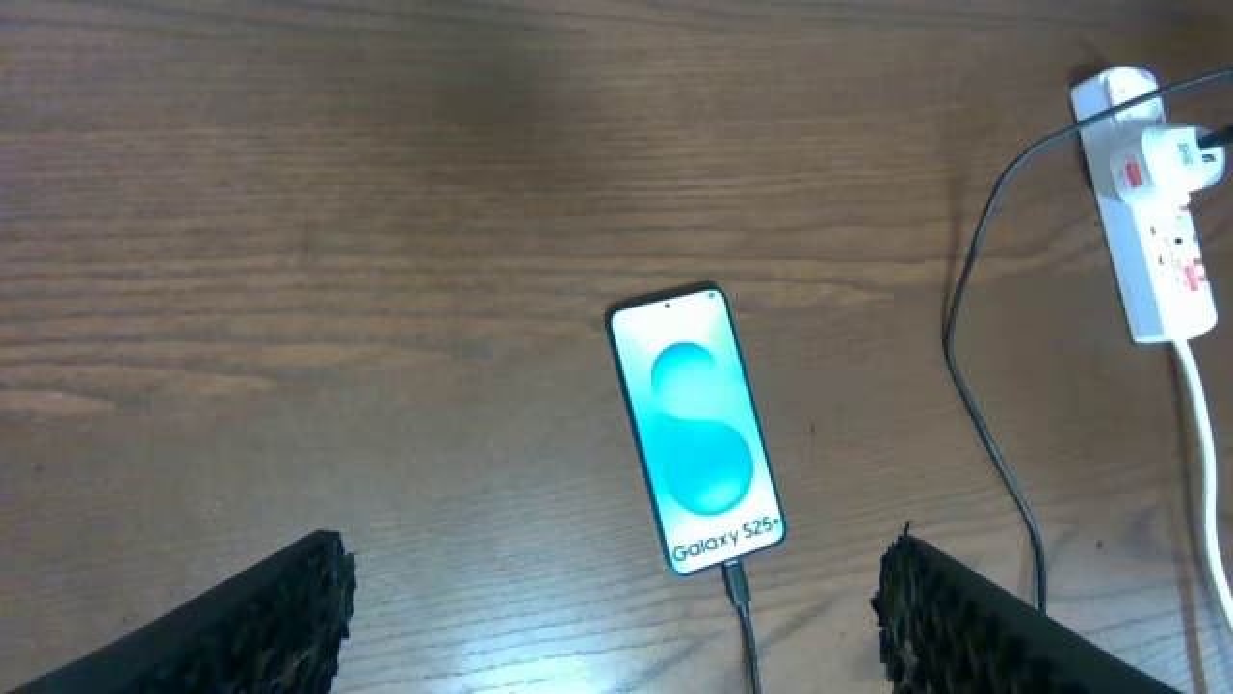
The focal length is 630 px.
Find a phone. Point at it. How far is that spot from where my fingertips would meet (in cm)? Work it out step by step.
Where the fingertips would meet: pixel (615, 569), depth: about 9.5 cm
Phone: pixel (717, 507), depth: about 36.4 cm
Ahead = object depth - fingertip depth = 36.4 - 9.5 = 26.9 cm
Right of the fingertips: about 5.7 cm
Down from the fingertips: about 6.0 cm
Total distance = sqrt(ahead^2 + right^2 + down^2) = sqrt(26.9^2 + 5.7^2 + 6.0^2) = 28.1 cm
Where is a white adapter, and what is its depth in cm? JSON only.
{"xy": [1149, 164], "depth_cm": 42.2}
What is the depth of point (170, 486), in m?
0.31
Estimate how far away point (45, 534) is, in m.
0.29
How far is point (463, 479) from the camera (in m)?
0.34
